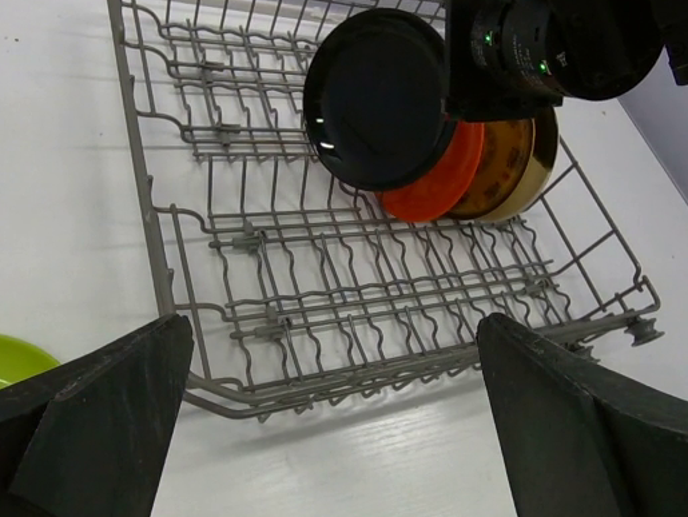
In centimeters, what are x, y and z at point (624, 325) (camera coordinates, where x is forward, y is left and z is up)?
(45.9, -25.2, -6.0)

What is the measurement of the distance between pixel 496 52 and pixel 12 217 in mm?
360

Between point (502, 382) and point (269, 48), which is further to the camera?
point (269, 48)

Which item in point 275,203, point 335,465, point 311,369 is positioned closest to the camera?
point 335,465

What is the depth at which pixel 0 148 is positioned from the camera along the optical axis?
0.420 meters

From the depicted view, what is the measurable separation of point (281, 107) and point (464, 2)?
293 millimetres

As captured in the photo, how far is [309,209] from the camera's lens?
0.494 meters

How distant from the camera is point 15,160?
0.420m

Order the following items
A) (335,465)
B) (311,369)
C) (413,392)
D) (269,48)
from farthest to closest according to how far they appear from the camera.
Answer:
(269,48), (413,392), (311,369), (335,465)

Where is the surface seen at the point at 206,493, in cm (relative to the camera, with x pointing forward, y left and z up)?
(34.5, 9.1, -15.6)

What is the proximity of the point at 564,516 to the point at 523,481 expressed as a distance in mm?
23

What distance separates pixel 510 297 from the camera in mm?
528

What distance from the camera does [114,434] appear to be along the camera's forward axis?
0.104 m

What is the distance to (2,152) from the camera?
419mm

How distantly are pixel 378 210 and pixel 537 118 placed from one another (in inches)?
6.73

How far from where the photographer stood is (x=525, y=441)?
4.35 inches

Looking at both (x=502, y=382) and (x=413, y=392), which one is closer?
(x=502, y=382)

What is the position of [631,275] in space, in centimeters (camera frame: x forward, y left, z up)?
(61.4, -34.4, -2.1)

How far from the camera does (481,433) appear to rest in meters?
0.440

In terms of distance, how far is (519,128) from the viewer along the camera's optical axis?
1.576 feet

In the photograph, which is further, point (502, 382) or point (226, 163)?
point (226, 163)

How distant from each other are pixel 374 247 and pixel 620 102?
65.6cm

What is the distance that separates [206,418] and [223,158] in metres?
0.241
